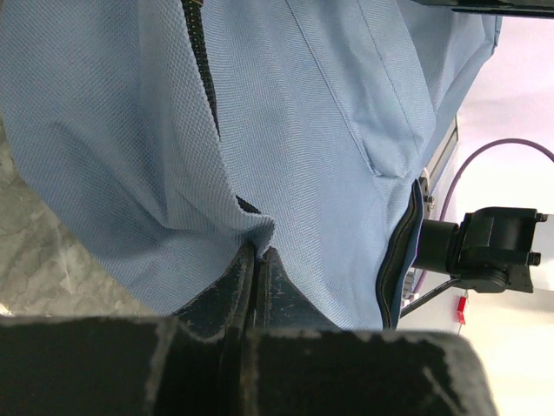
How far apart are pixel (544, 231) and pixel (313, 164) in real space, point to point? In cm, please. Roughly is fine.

It's about 27 cm.

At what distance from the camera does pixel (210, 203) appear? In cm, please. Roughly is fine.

That's 13 cm.

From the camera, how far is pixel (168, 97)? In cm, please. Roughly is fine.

About 12 cm from the camera.

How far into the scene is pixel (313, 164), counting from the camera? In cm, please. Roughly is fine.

Looks like 25 cm.

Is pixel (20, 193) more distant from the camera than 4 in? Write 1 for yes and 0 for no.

1

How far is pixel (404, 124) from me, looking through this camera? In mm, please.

That's 292 mm.

